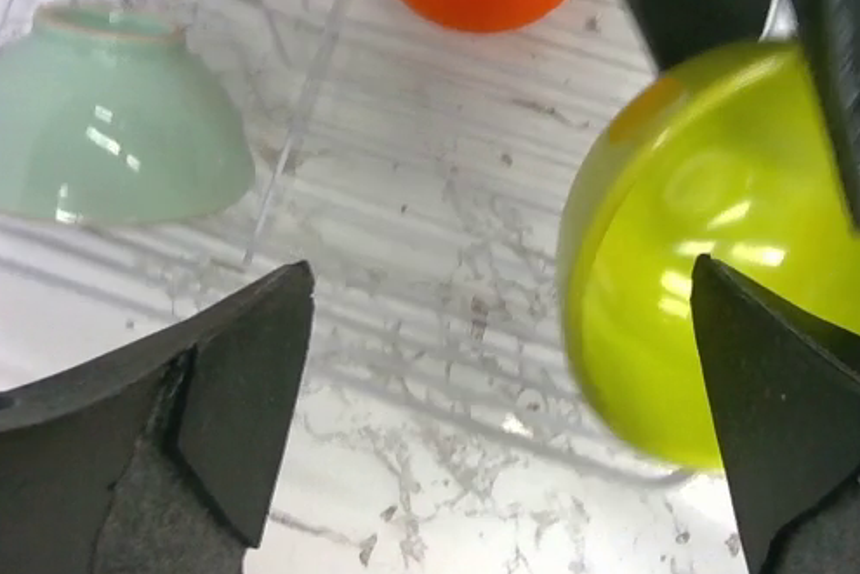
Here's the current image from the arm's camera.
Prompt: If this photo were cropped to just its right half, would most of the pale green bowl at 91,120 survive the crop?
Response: no

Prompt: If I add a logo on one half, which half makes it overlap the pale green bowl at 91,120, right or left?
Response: left

